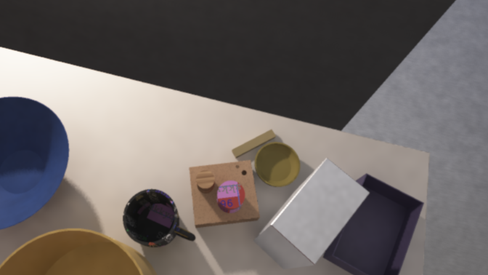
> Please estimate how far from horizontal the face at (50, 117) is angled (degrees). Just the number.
50
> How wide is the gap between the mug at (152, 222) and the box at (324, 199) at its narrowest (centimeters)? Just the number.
9.9
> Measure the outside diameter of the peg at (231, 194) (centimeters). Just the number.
4.5
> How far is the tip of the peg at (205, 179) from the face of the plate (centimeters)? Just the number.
4.2
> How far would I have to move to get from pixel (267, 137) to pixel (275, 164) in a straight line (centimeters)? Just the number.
5.4
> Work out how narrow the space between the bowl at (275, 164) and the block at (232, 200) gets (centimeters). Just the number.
0.8
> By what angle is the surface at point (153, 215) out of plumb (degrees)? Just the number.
90
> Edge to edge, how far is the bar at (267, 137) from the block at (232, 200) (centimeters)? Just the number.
1.7
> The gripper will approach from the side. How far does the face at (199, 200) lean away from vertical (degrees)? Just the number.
90
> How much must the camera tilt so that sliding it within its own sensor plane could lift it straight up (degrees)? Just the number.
71
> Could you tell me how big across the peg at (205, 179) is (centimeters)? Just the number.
3.1
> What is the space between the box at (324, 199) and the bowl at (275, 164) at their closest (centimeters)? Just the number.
1.4
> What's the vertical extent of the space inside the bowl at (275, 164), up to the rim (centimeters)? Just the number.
1.8
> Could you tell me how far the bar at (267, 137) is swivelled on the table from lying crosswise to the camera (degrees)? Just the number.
30
